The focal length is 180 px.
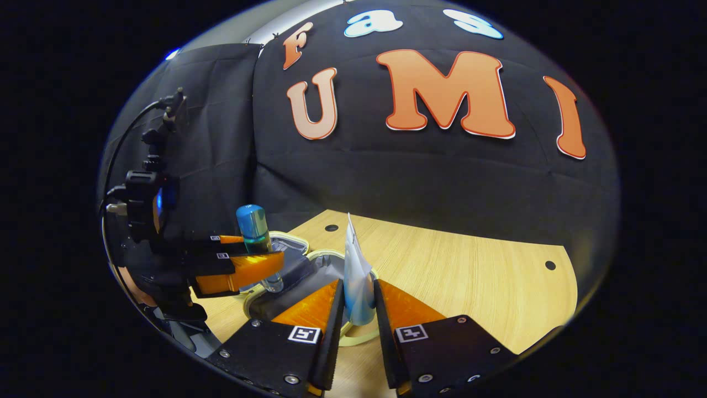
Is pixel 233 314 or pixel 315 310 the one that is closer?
pixel 315 310

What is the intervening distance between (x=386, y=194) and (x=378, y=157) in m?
0.15

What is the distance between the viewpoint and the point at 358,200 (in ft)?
2.28

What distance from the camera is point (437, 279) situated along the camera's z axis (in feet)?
1.27

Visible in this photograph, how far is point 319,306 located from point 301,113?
72.9 centimetres

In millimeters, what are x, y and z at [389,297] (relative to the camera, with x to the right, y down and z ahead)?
(24, 75, 107)

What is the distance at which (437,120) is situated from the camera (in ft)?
1.24

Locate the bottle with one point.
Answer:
(254, 232)

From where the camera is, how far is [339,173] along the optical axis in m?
0.66

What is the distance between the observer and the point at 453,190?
18.52 inches

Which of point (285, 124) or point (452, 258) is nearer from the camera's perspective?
point (452, 258)

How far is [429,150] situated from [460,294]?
440 millimetres

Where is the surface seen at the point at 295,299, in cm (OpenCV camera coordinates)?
(-13.7, 25.3, 34.0)

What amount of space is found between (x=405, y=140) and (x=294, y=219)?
2.317ft

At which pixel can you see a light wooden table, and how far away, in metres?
(469, 276), 0.366 metres

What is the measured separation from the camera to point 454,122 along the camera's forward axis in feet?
1.18

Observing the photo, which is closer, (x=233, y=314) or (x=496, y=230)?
(x=233, y=314)

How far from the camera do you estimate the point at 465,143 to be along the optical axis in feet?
1.23

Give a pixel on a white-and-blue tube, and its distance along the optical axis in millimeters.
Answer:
(356, 276), 114 millimeters

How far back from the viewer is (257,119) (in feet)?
2.49
